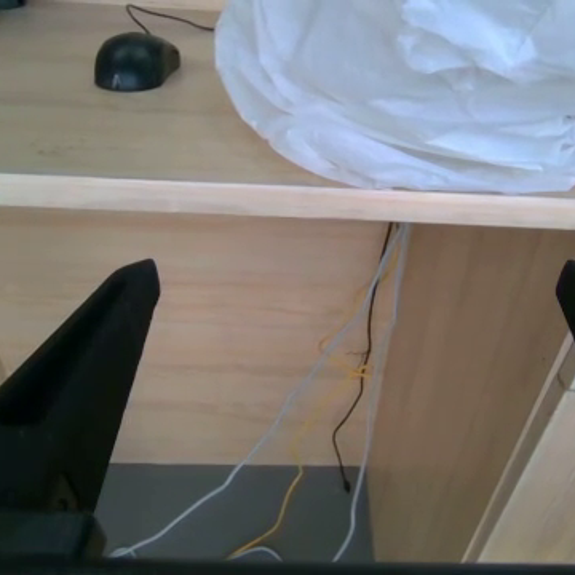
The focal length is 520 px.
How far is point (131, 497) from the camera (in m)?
1.027
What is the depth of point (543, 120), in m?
0.242
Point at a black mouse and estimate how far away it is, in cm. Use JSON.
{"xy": [138, 56], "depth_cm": 37.9}
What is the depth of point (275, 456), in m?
1.088
